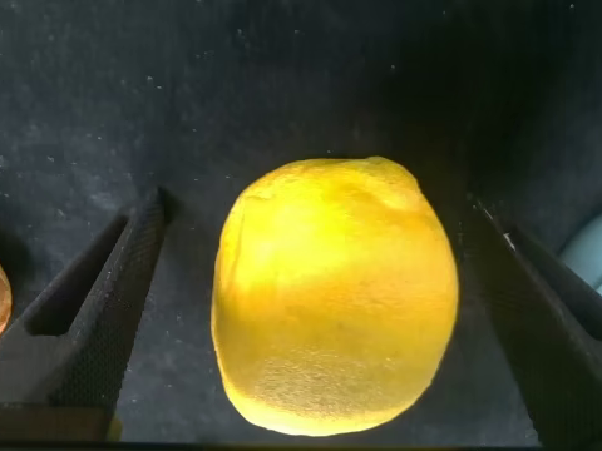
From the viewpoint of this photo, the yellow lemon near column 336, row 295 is 3.4 inches away.
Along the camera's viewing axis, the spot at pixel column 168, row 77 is 3.9 inches out.
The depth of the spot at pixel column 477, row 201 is 4.7 inches.
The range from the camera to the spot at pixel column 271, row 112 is 4.2 inches.
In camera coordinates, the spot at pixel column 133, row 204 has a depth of 4.6 inches.
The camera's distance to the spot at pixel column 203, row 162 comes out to 4.4 inches.
